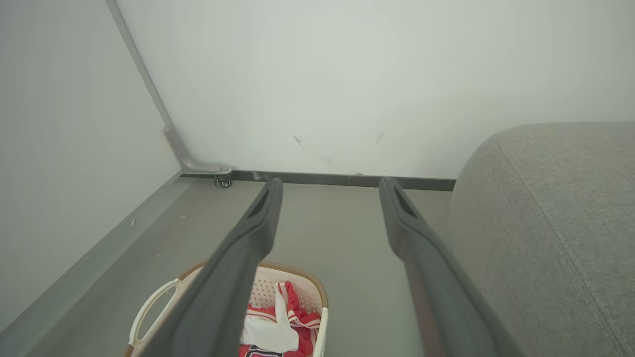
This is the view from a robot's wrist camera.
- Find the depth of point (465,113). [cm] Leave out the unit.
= 63.2
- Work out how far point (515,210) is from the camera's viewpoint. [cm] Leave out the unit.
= 29.8
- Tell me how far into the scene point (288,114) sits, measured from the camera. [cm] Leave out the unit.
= 75.8
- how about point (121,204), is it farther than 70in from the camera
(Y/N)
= N
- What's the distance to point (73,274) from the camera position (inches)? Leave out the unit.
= 24.7
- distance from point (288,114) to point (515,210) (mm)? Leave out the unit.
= 631
